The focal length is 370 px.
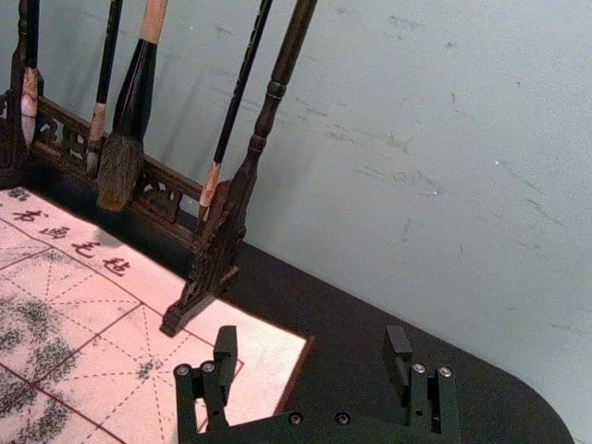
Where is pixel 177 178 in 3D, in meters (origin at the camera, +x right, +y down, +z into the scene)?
(-0.098, -0.037, 0.307)

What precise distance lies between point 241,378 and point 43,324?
15.0 centimetres

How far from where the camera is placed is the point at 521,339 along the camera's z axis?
401mm

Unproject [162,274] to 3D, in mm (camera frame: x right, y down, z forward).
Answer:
(-127, 50, 351)

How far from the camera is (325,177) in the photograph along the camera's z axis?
407mm

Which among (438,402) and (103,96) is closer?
(438,402)

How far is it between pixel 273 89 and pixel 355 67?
15.1 centimetres

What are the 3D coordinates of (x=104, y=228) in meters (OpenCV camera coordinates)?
(-0.198, 0.006, 0.379)

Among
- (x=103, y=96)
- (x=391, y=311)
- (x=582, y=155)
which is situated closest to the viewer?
(x=103, y=96)

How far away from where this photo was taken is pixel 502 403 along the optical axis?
35.5 centimetres

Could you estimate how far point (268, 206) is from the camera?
0.435 metres

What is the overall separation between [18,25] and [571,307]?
23.56 inches

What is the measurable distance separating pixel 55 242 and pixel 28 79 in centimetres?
15.0

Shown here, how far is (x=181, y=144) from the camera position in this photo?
442 millimetres

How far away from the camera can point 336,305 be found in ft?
1.324

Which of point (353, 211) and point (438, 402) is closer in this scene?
point (438, 402)

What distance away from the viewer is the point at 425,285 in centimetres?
41.3

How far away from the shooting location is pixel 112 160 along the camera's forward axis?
290 mm

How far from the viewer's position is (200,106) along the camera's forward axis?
421mm

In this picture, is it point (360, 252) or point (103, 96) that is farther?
point (360, 252)

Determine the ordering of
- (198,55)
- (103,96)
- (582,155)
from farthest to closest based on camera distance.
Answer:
1. (198,55)
2. (582,155)
3. (103,96)

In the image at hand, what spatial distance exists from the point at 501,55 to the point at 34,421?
451mm

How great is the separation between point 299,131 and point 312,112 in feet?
0.082
